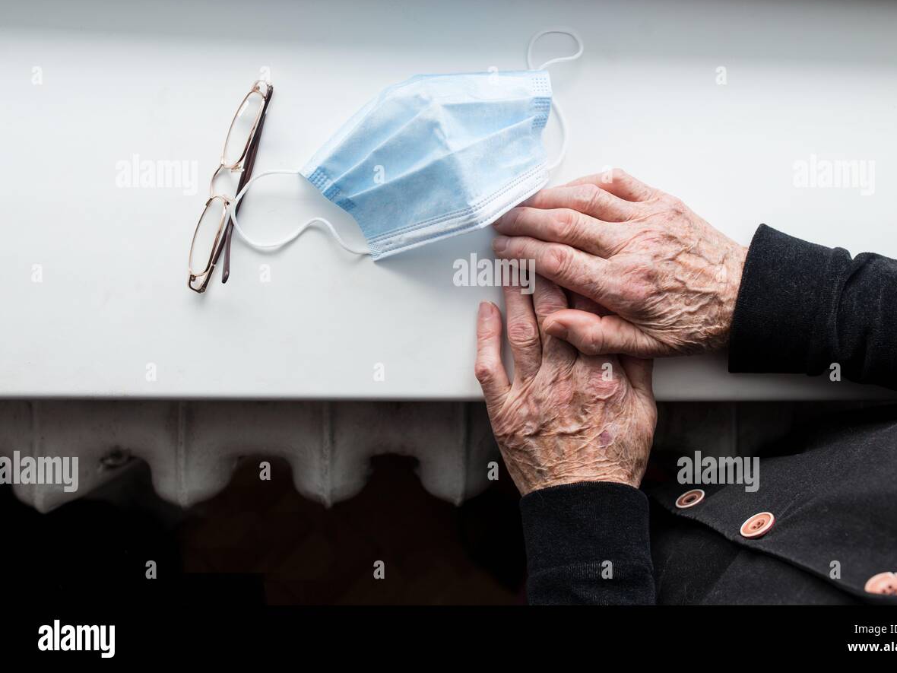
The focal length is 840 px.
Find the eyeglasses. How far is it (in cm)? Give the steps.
Pixel: (228, 186)
Opposite edges: (194, 289), (262, 80)
Apparent size = √((262 − 194)² + (289 − 80)²) = 220 px
Actual size ≈ 13.6 cm
Distance from the camera = focal length × actual size ÷ apparent size = 840 × 13.6 ÷ 220 = 51.9 cm
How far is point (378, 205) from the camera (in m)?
0.515
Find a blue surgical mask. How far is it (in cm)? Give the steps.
Pixel: (433, 157)
Opposite edges: (243, 237), (581, 53)
Apparent size = √((581 − 243)² + (237 − 53)²) = 385 px
Actual size ≈ 23.4 cm
Distance from the camera = focal length × actual size ÷ apparent size = 840 × 23.4 ÷ 385 = 51.1 cm
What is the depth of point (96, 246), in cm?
50.8
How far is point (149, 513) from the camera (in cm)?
74.8
